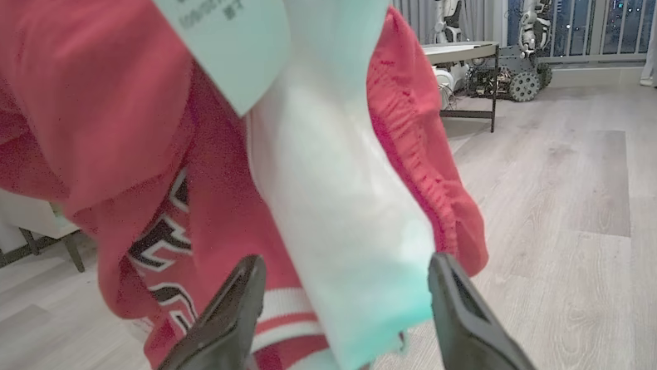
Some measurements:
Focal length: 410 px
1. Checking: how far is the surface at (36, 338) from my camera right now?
approx. 1.03 meters
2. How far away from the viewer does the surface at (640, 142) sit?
approx. 1.83 meters
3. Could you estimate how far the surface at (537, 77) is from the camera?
approx. 2.99 meters
